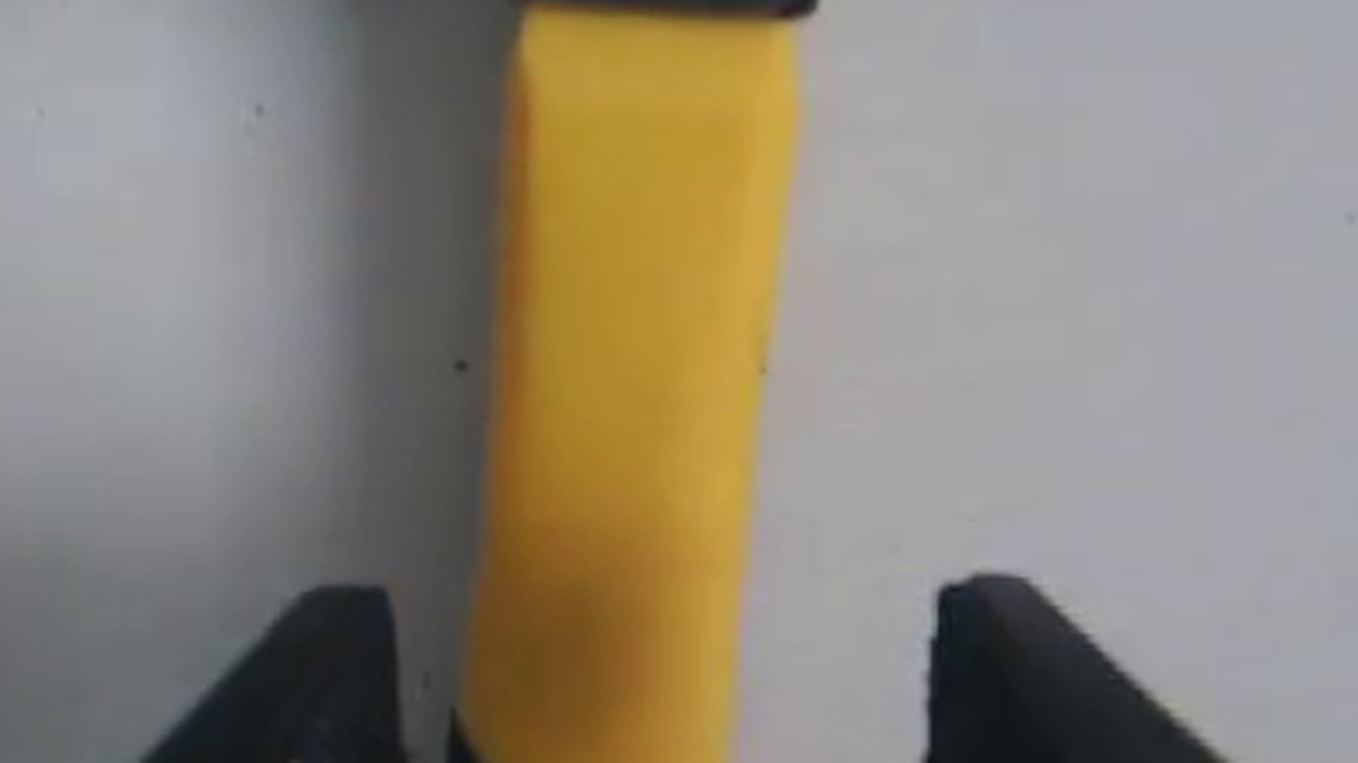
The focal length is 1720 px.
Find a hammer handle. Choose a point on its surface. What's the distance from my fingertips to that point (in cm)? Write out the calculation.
Where the fingertips would meet: pixel (671, 716), depth ≈ 12.0 cm
Hammer handle: pixel (649, 124), depth ≈ 14.1 cm
Forward = object depth - fingertip depth = 14.1 - 12.0 = 2.1 cm
Right of the fingertips ≈ -0.2 cm
Down from the fingertips ≈ -4.2 cm
Total distance = √(forward² + right² + down²) = √(2.1² + (-0.2)² + (-4.2)²) = 4.7 cm
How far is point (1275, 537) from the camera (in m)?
0.163
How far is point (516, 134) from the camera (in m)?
0.143
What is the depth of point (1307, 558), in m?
0.163
